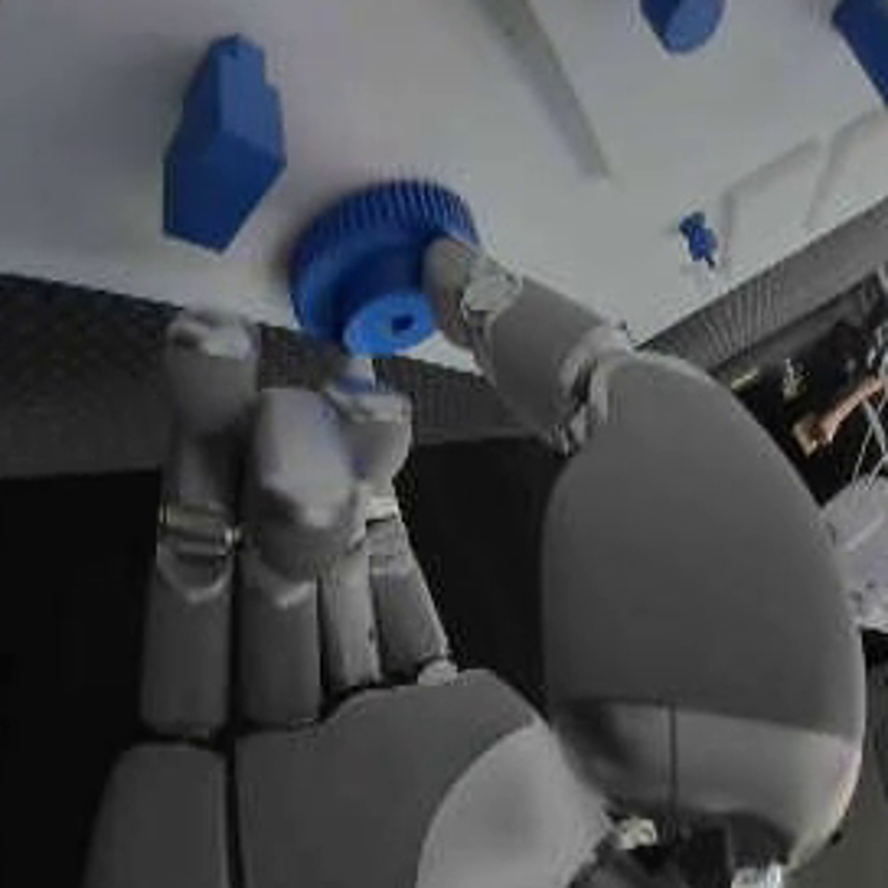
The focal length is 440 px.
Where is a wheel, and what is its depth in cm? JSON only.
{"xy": [377, 266], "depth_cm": 11.5}
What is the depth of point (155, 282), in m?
0.106
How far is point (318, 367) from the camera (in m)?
0.194
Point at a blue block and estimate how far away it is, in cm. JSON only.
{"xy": [226, 138], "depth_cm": 5.3}
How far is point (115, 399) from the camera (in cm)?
15.1
